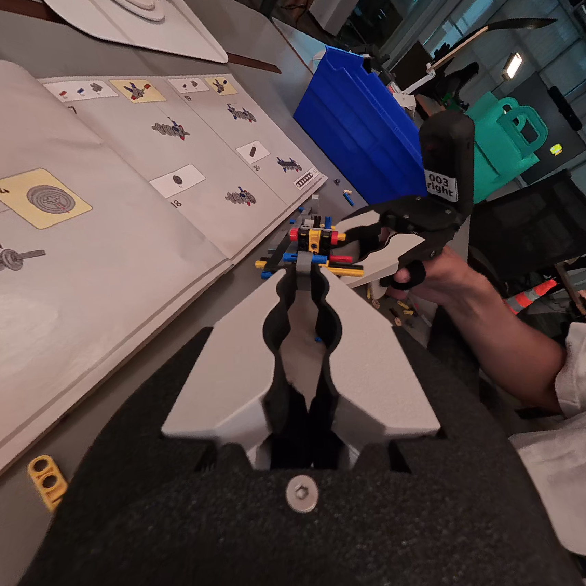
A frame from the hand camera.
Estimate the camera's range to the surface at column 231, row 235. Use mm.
255

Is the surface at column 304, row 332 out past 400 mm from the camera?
no

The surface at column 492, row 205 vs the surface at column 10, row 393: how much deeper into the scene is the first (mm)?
1137

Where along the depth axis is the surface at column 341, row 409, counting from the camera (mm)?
68

